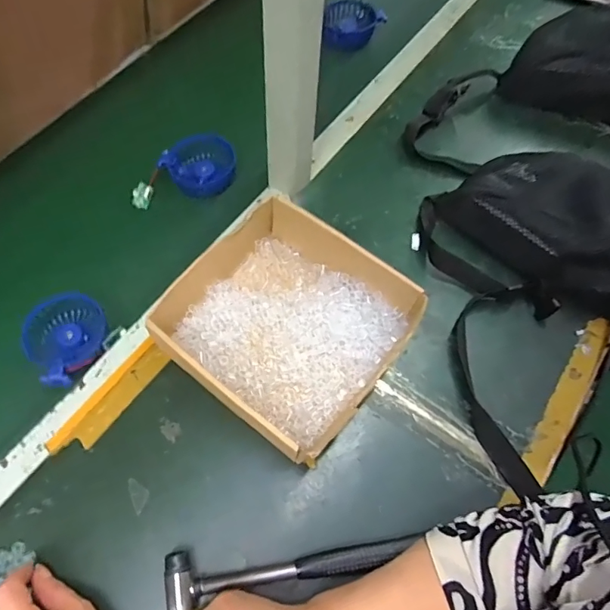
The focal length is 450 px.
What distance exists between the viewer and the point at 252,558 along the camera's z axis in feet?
1.27

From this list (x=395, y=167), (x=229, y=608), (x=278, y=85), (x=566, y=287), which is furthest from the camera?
(x=395, y=167)

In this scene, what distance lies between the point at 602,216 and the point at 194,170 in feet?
1.56

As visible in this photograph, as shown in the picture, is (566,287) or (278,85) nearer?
(278,85)

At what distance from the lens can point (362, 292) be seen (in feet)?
1.62

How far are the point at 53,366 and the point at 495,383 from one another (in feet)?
1.53

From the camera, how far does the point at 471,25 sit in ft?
2.50

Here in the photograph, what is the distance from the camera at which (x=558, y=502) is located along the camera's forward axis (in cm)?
35.6

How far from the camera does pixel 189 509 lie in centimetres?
40.2

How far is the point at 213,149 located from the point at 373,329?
32.3 centimetres

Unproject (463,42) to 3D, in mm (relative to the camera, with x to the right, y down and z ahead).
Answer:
(237, -394, 749)

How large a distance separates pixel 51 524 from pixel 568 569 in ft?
1.38

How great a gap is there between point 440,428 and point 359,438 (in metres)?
0.08

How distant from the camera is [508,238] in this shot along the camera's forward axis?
21.08 inches

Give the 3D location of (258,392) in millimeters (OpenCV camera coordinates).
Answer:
(-49, 92, 448)

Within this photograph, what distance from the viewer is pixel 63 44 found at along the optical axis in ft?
1.91

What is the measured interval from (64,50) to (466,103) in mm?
546

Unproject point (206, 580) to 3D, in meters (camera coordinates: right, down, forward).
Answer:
(-0.085, 0.238, 0.359)

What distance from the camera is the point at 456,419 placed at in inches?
18.32

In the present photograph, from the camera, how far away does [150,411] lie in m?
0.44

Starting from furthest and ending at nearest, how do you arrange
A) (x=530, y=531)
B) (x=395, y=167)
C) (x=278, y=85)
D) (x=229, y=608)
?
(x=395, y=167) > (x=278, y=85) > (x=530, y=531) > (x=229, y=608)

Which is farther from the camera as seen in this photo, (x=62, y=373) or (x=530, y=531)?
(x=62, y=373)

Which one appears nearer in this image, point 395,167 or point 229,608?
point 229,608
